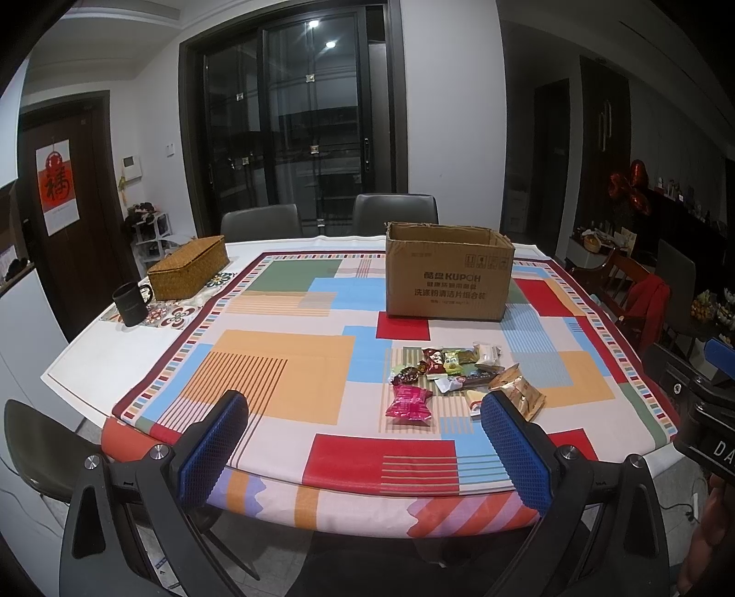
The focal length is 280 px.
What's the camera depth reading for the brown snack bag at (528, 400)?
31.9 cm
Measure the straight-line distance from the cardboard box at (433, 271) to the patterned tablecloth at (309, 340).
24.8 cm
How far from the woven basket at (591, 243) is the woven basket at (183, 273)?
273.9 cm
